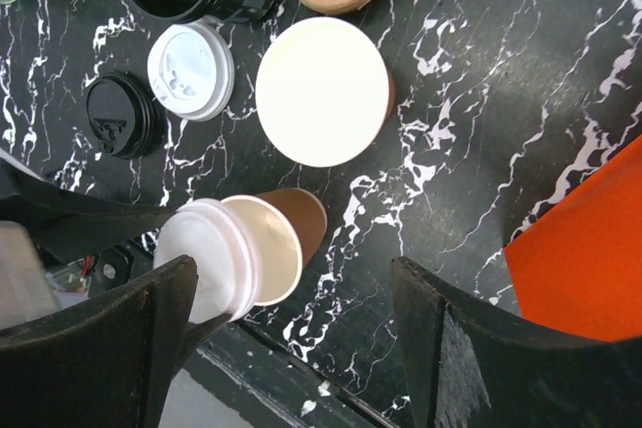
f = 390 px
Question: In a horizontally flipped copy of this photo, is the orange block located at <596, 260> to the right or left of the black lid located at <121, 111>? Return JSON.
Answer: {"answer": "left"}

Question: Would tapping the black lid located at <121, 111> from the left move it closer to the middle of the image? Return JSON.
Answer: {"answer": "yes"}

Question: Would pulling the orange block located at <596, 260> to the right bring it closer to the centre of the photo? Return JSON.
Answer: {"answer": "no"}

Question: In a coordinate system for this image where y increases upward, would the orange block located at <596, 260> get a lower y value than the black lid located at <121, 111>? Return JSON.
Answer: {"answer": "yes"}

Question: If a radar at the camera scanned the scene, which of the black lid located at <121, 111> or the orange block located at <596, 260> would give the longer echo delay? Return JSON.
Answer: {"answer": "the black lid"}

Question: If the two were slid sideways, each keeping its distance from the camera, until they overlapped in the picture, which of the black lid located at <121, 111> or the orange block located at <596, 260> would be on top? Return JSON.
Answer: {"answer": "the orange block"}

